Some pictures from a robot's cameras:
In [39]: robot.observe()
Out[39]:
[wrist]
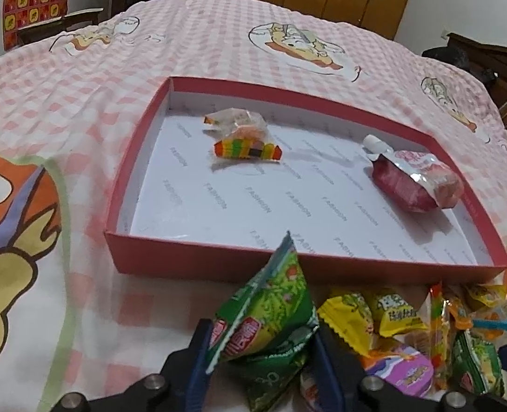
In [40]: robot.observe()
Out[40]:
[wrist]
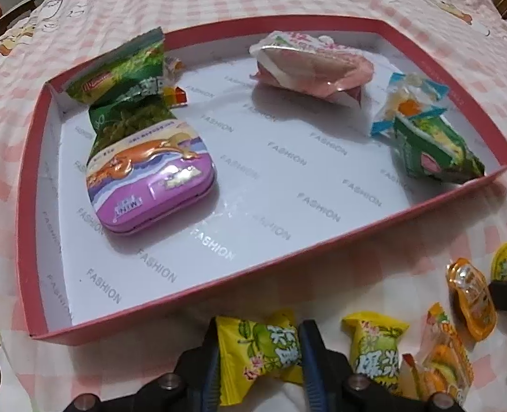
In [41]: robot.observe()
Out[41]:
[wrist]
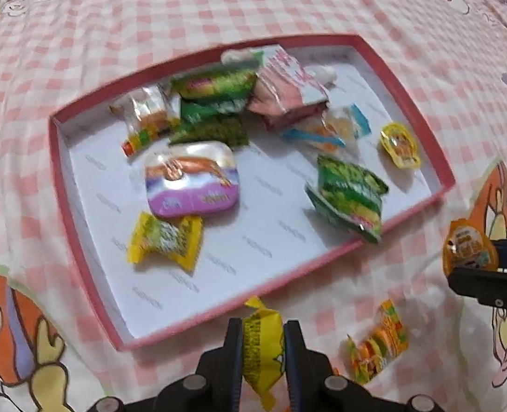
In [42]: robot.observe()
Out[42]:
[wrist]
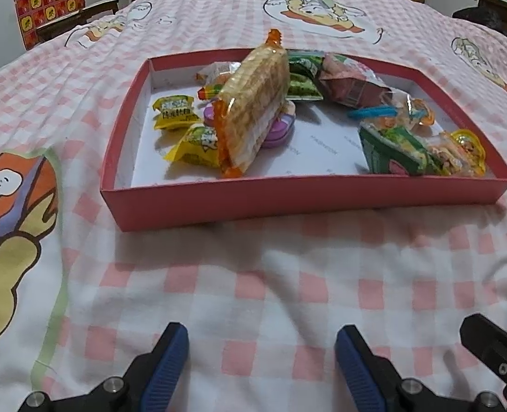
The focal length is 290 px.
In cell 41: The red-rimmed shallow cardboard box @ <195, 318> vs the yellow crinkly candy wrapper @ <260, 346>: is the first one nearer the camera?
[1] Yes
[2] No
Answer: [2]
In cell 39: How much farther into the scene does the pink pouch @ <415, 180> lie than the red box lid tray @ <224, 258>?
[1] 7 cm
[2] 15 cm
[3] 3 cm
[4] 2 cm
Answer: [1]
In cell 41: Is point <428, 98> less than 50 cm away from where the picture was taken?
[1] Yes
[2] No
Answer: [1]
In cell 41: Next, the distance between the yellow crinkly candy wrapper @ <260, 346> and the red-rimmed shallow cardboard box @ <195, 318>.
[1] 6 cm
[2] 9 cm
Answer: [1]
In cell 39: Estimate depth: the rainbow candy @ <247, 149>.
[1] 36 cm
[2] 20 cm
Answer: [2]
